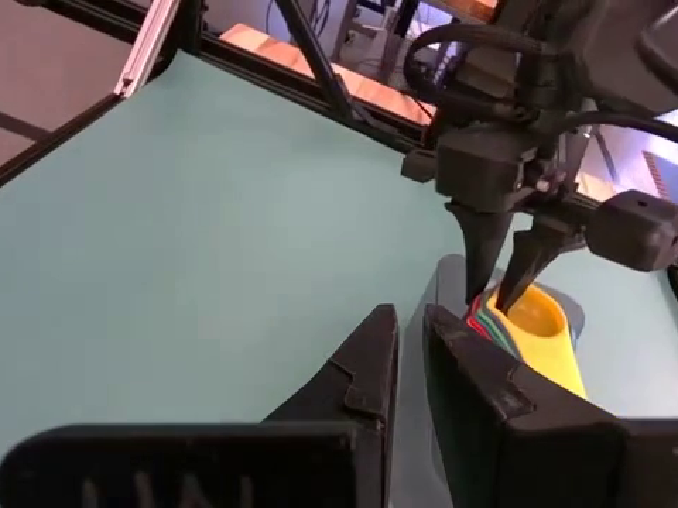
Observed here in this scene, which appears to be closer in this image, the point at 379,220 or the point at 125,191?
the point at 125,191

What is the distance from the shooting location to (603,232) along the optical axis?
9.65 inches

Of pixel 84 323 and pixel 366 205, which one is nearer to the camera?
pixel 84 323

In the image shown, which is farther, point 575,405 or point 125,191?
point 125,191

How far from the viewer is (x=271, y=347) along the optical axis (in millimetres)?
375

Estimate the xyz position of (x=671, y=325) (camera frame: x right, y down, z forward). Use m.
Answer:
(0.419, 0.090, 0.542)

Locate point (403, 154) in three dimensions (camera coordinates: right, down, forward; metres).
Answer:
(0.090, -0.138, 0.628)

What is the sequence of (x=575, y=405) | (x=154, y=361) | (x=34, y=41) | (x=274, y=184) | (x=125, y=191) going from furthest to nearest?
(x=34, y=41) → (x=274, y=184) → (x=125, y=191) → (x=154, y=361) → (x=575, y=405)

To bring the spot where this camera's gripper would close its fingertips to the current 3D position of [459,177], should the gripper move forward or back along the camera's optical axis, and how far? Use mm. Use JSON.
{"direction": "forward", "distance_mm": 146}

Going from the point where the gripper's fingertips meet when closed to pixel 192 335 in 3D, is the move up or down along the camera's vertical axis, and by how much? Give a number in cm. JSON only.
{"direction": "down", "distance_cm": 4.5}

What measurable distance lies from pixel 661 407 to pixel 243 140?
54.1cm

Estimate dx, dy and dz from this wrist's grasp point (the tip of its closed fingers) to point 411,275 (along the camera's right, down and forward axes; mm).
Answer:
(57, 5, 367)

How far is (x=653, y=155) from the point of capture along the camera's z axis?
3.253 metres

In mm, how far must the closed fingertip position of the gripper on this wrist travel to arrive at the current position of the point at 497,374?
39

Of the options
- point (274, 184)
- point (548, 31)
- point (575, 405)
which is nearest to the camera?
point (575, 405)

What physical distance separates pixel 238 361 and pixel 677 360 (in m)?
0.494

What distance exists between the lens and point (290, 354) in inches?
14.78

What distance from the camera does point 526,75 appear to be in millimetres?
251

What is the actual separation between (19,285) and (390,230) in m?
0.336

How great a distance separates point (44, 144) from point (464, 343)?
1.617 ft

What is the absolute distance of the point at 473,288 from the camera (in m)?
0.338

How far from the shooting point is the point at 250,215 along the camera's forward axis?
0.469 metres

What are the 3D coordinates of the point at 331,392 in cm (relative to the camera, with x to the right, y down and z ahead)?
(-0.1, 2.0, 6.6)

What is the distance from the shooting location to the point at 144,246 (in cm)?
40.8

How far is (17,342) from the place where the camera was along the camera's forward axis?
0.326m

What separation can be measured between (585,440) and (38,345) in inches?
14.56

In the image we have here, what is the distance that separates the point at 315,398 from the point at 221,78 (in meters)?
0.632
